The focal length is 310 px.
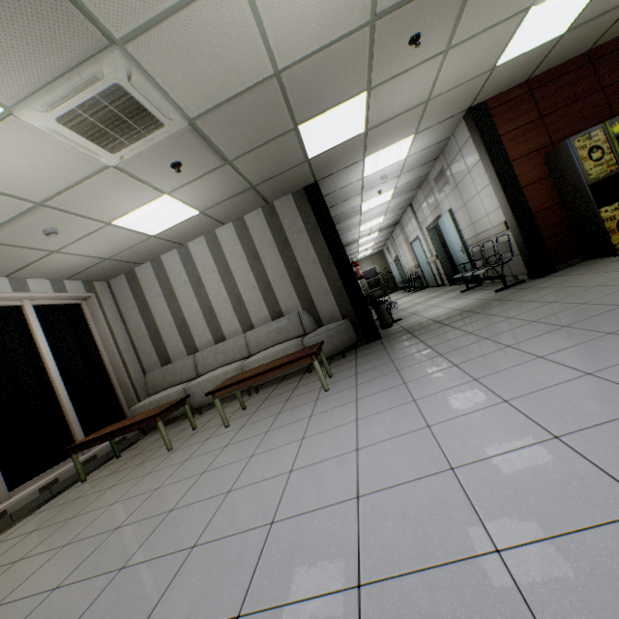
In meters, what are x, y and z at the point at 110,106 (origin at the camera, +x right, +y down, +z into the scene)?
(-1.68, -1.71, 2.62)

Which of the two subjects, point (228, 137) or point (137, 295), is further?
point (137, 295)

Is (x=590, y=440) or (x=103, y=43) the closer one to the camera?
(x=590, y=440)

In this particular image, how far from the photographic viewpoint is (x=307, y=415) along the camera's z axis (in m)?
3.25

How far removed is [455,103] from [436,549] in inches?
244

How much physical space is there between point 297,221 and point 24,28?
14.6 feet

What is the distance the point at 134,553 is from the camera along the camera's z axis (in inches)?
76.8

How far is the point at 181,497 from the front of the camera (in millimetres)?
2496

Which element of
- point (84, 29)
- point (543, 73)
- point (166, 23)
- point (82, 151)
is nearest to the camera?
point (84, 29)

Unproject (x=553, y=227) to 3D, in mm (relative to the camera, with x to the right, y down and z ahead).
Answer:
(4303, -1440, 5453)

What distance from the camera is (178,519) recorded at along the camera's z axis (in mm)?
2152

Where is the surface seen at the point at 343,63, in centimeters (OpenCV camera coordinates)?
(36, -260, 328)

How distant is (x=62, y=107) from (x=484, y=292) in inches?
274

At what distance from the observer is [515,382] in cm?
214

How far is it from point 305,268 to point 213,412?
316 centimetres

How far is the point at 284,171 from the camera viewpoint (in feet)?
16.8

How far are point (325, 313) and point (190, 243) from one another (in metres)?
3.19

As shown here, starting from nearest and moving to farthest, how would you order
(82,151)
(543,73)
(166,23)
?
(166,23) < (82,151) < (543,73)

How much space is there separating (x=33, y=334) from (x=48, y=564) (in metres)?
4.09

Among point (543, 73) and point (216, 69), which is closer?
point (216, 69)

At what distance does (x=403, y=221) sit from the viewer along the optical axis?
13.5 metres

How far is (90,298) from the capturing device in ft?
20.5

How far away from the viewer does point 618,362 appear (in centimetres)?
187
